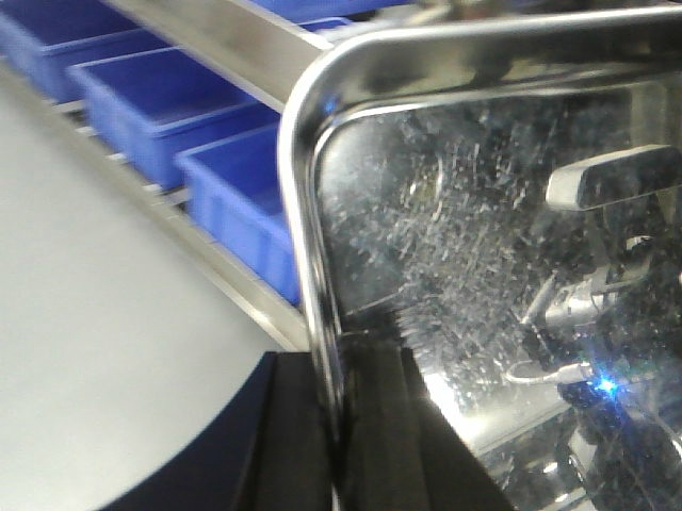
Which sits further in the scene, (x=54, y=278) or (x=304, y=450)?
(x=54, y=278)

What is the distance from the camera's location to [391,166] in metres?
0.150

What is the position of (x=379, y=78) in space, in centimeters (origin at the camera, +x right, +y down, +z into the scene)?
(1.4, -4.2, 14.4)

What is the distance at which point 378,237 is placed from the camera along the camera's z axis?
0.148 meters

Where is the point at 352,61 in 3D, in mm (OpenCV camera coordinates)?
(6, -46, 144)

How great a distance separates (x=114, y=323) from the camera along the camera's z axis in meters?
1.106

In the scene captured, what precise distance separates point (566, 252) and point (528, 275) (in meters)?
0.017

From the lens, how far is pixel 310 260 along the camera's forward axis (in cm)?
12.9

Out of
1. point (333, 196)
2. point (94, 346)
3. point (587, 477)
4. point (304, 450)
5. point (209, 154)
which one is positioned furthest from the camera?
point (209, 154)

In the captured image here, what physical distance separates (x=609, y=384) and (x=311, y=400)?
124 mm

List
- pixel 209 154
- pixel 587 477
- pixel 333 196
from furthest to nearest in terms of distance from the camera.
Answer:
pixel 209 154, pixel 587 477, pixel 333 196

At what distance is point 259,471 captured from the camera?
7.9 cm

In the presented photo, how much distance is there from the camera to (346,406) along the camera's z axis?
102 mm

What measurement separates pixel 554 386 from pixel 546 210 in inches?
2.18

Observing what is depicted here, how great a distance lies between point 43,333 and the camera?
104.6 cm

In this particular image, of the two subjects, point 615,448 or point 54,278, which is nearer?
point 615,448

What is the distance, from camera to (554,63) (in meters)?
0.169

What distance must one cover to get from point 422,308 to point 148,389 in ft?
3.189

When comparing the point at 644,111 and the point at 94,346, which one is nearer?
the point at 644,111

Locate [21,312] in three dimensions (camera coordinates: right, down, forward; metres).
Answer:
(-0.669, 0.177, 1.156)

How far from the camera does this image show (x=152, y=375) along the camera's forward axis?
1012 millimetres

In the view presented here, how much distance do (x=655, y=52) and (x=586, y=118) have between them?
46 millimetres

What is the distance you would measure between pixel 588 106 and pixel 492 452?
0.116m
